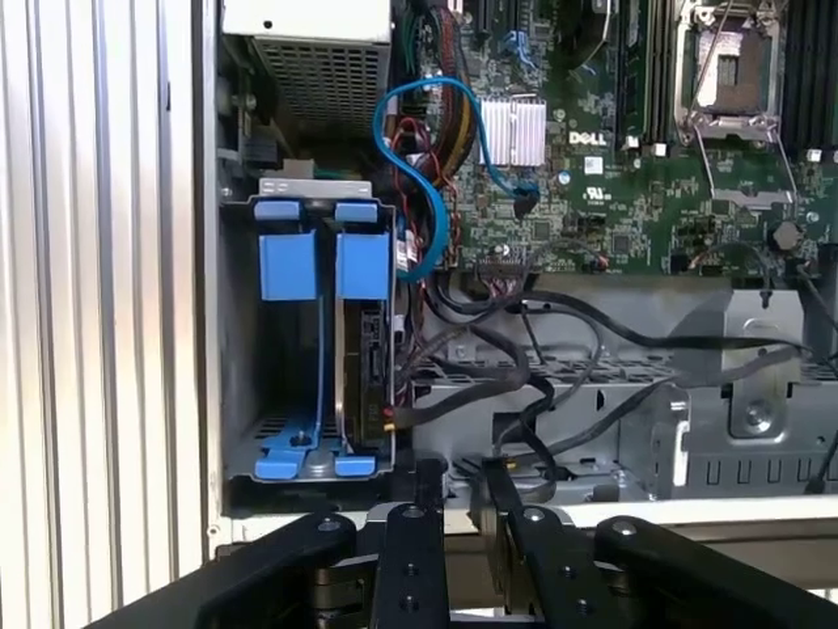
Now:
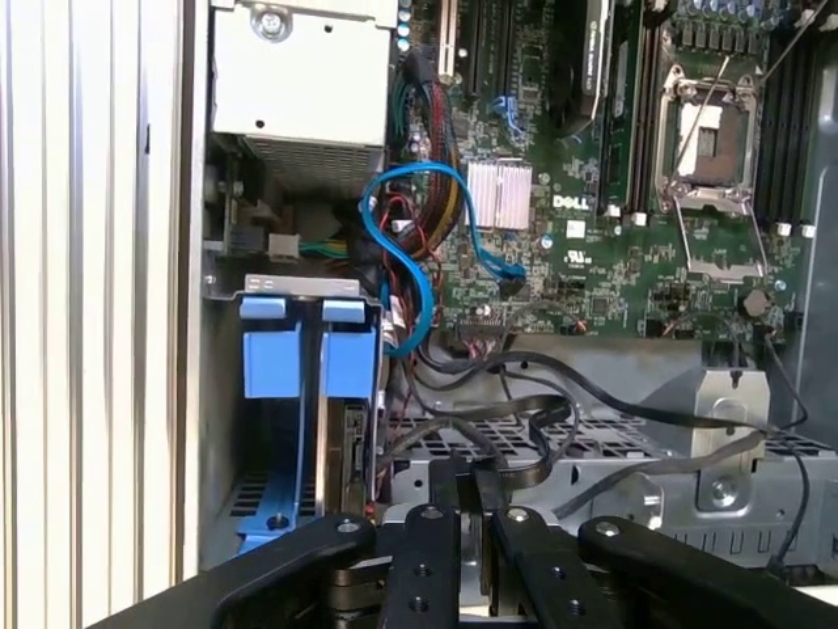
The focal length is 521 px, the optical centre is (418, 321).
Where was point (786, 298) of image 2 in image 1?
[819, 230]
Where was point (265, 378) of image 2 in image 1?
[281, 280]
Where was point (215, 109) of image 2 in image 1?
[224, 11]
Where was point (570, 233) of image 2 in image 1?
[588, 170]
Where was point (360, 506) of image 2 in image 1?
[379, 409]
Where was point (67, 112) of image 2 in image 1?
[92, 71]
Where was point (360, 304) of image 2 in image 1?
[373, 205]
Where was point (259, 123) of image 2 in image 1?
[267, 24]
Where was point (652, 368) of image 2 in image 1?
[678, 307]
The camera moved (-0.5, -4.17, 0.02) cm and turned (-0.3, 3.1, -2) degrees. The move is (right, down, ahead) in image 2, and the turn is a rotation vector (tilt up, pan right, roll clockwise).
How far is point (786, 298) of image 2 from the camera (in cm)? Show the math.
Same point in image 1: (819, 230)
Lens distortion: small
With the camera's turn undone = (819, 230) rotated by (0.3, -3.1, 2) degrees = (779, 244)
Parallax in y = 244 − 298 = -54 px
Pixels from centre = 244 − 321 = -77 px
Depth = (focal length × move down − pixels from centre × move ahead) / parallax = (521 × (-4.17) − (-77) × 0.02) / (-54) = (-2172.57 − (-1.54)) / (-54) = -2171.03 / (-54) = 40.2 cm
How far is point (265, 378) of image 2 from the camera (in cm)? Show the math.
Same point in image 1: (281, 280)
Lens distortion: small
With the camera's turn undone = (281, 280) rotated by (0.3, -3.1, 2) degrees = (252, 271)
Parallax in y = 271 − 378 = -107 px
Pixels from centre = 271 − 321 = -50 px
Depth = (focal length × move down − pixels from centre × move ahead) / parallax = (521 × (-4.17) − (-50) × 0.02) / (-107) = (-2172.57 − (-1)) / (-107) = -2171.57 / (-107) = 20.3 cm
